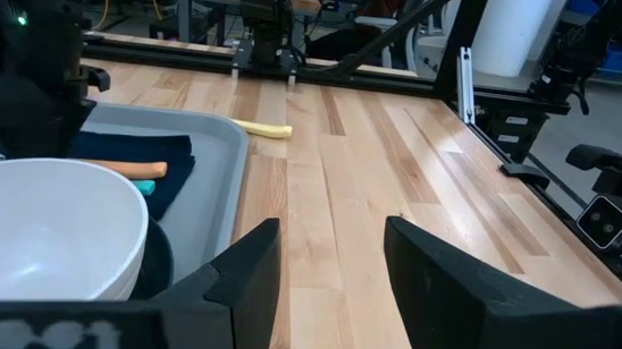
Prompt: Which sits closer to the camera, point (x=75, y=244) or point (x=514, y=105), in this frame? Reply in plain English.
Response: point (x=75, y=244)

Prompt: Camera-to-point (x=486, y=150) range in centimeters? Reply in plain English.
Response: 57.3 cm.

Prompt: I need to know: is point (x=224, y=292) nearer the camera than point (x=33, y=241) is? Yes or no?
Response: Yes

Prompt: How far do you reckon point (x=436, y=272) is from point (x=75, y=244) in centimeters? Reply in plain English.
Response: I'd say 26.0 cm.

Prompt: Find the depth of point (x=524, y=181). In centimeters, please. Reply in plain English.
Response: About 50.5 cm.

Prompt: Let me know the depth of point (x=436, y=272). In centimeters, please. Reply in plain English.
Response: Around 7.4 cm.

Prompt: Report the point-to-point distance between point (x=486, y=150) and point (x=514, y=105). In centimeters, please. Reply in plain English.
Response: About 24.9 cm, straight-line.

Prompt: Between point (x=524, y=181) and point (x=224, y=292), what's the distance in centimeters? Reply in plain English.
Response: Best guess: 53.8 cm.

